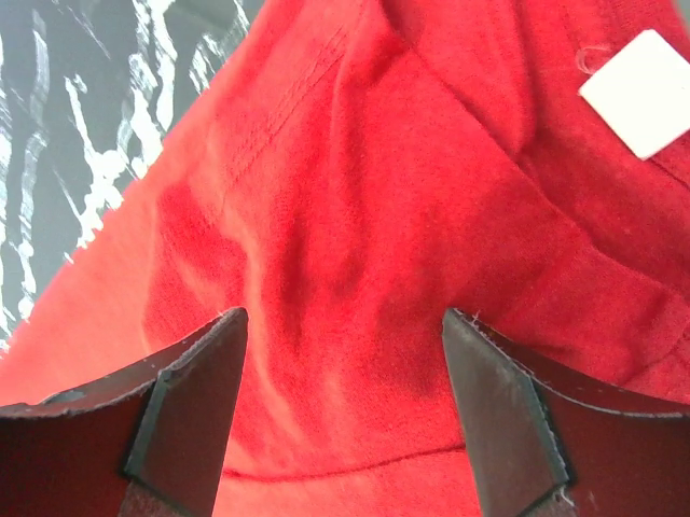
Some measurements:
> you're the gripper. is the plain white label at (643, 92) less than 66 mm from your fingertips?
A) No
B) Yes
A
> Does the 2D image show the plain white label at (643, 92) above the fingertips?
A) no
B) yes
B
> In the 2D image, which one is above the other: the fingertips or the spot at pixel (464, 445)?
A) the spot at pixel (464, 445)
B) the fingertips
B
